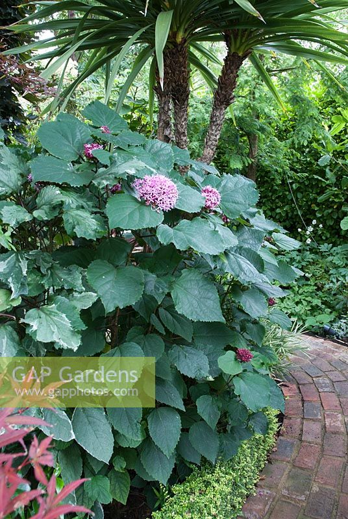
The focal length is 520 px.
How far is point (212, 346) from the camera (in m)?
1.548
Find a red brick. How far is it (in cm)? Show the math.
Pixel: (297, 484)
Edges: (291, 498), (302, 469)
Span in the image = √((302 − 291)² + (498 − 469)²) = 31 px
Actual span ≈ 9.8 cm
Depth = focal length × actual span ÷ span in the image = 520 × 9.8 ÷ 31 = 164.4 cm
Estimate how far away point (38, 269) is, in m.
1.360
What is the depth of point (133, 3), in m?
1.989
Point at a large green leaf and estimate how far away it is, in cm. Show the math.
Pixel: (197, 236)
Edges: (157, 232), (236, 240)
Span in the image = √((236 − 157)² + (240 − 232)²) = 79 px
Actual span ≈ 19.8 cm
Depth = focal length × actual span ÷ span in the image = 520 × 19.8 ÷ 79 = 130.3 cm
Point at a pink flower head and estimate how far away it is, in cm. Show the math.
Pixel: (157, 191)
Edges: (135, 180), (176, 201)
Span in the image = √((176 − 135)² + (201 − 180)²) = 46 px
Actual span ≈ 11.4 cm
Depth = focal length × actual span ÷ span in the image = 520 × 11.4 ÷ 46 = 128.9 cm
